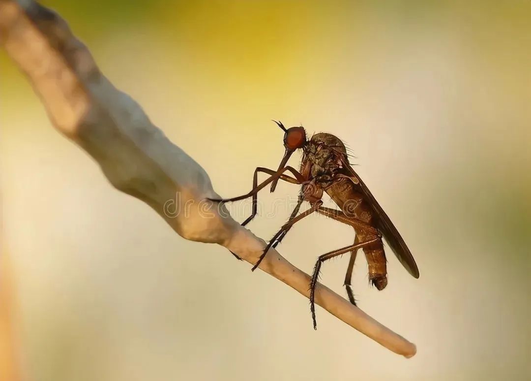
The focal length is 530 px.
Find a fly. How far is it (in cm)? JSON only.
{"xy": [347, 199], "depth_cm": 2.7}
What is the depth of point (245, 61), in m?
0.03
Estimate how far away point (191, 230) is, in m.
0.02
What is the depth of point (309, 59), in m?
0.03
